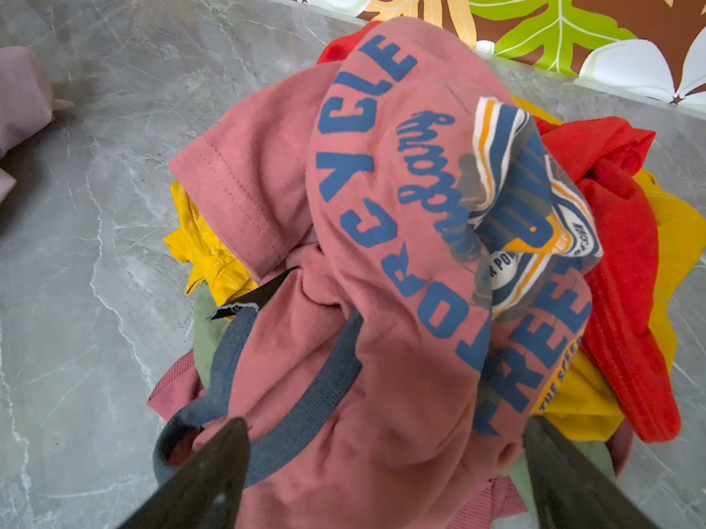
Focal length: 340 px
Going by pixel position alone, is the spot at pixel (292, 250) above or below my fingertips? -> Above.
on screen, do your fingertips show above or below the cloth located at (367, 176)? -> Below.
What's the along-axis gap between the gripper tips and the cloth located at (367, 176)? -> About 2.6 inches.
